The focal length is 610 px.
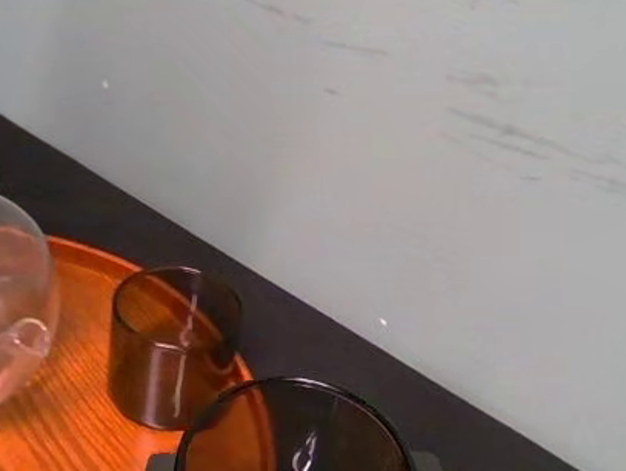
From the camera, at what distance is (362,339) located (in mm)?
421

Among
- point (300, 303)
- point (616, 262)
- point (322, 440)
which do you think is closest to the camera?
point (322, 440)

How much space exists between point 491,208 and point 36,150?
0.416 meters

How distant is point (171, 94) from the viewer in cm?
47.5

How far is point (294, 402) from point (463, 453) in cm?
19.9

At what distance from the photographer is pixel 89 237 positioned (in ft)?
1.470

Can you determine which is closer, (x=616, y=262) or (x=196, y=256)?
(x=616, y=262)

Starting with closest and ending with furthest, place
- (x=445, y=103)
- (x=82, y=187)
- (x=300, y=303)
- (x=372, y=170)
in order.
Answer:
(x=445, y=103), (x=372, y=170), (x=300, y=303), (x=82, y=187)

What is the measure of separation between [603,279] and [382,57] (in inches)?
6.98

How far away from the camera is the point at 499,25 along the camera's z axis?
0.332 metres

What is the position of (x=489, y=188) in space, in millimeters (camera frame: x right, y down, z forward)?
(101, -26, 358)

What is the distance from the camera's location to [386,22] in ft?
1.199

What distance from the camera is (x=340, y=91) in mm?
393

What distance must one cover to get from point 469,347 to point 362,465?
22.4 centimetres

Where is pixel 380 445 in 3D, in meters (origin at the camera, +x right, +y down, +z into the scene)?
(0.021, 0.064, 0.180)

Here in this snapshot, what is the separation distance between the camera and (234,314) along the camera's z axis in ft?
1.013

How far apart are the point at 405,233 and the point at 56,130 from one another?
1.187ft

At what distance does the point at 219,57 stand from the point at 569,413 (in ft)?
1.081

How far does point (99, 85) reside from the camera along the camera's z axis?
0.519m

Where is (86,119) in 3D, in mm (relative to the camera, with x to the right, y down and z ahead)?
(-202, -104, 539)

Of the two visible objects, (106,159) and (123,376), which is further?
(106,159)

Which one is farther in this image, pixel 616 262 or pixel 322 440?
pixel 616 262

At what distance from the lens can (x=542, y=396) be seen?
0.373m
